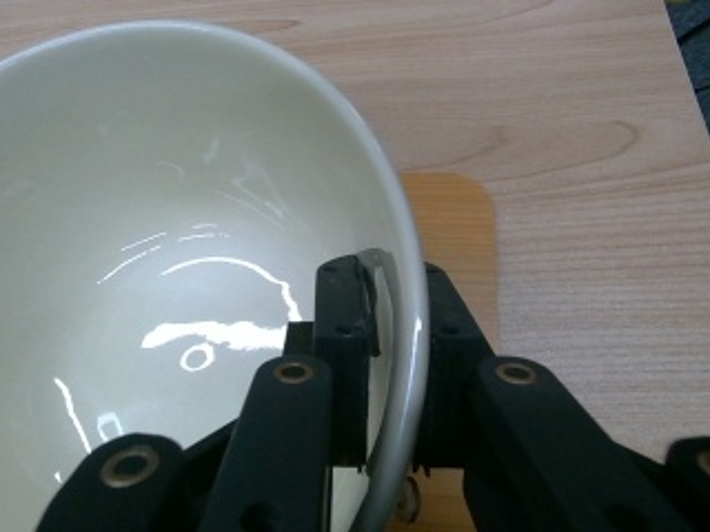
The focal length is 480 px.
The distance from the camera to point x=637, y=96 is 17 centimeters.
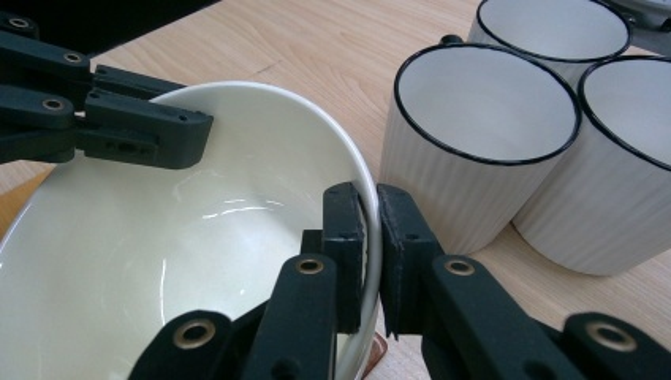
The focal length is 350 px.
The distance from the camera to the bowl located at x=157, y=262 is 15 centimeters.
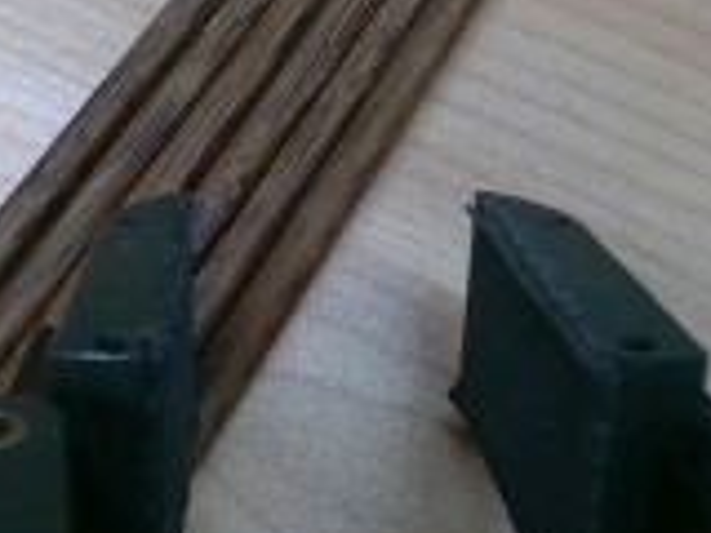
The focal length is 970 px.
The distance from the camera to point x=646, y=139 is 13 centimeters.
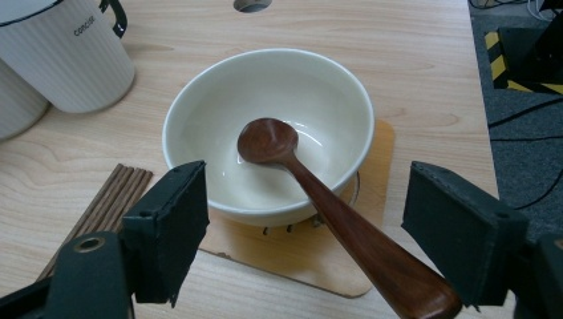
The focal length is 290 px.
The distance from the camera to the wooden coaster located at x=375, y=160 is 22 centimeters.
